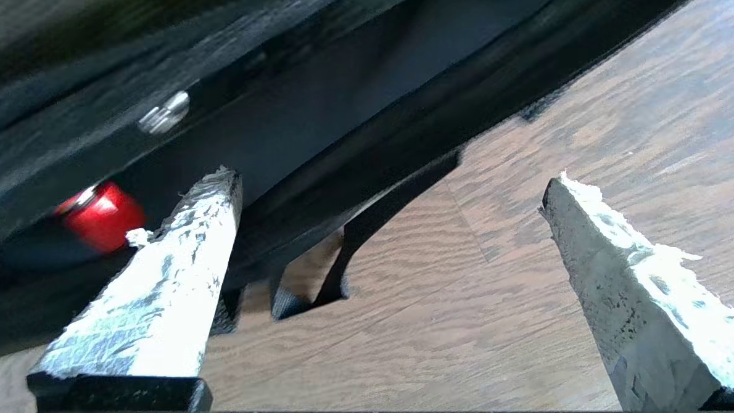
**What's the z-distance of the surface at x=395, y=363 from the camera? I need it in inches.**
15.4 in, roughly.

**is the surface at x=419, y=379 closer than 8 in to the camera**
nope

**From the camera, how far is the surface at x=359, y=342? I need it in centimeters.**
The depth is 35.9 cm.

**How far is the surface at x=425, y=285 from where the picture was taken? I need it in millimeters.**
Close to 336 mm.

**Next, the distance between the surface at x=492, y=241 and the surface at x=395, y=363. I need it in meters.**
Around 0.162 m, point to point.

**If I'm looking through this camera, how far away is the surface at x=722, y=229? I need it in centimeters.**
It's about 38.2 cm away.

